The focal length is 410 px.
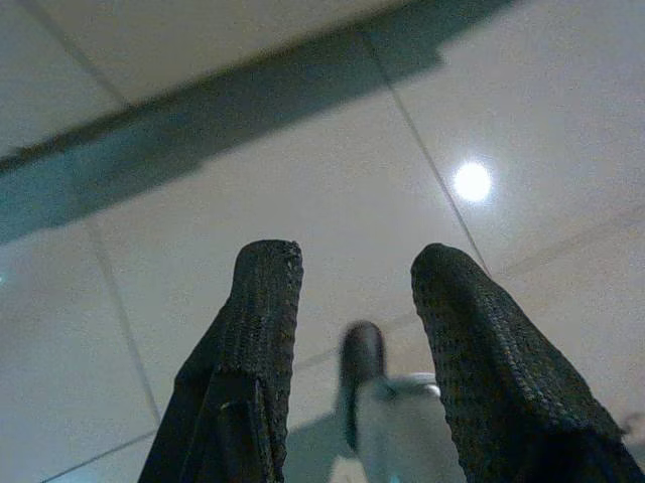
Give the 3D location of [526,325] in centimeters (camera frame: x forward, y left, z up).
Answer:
(7.0, -3.5, -1.5)

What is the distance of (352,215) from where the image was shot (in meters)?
0.680

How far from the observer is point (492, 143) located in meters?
0.701

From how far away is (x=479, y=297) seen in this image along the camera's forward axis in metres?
0.074

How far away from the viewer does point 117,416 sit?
0.626 meters

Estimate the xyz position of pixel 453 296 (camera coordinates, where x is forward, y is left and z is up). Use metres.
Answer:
(0.080, -0.025, -0.011)

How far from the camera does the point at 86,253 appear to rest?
0.672 metres

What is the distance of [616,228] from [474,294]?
74.8 cm

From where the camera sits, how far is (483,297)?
0.244 feet

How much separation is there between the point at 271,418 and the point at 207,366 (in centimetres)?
1.3

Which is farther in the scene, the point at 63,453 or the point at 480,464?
the point at 63,453

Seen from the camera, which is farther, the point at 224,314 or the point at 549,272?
the point at 549,272

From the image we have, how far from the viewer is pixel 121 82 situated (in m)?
0.552

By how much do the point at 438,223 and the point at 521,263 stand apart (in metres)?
0.148

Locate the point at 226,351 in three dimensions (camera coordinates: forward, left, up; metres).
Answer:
(0.064, 0.016, -0.017)

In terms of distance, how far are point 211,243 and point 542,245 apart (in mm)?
549

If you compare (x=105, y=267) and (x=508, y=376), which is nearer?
(x=508, y=376)

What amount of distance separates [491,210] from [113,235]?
2.085 feet

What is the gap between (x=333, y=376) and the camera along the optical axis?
63.3 cm

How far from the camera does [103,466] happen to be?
2.014 ft

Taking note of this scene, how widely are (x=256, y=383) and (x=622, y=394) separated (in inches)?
29.92
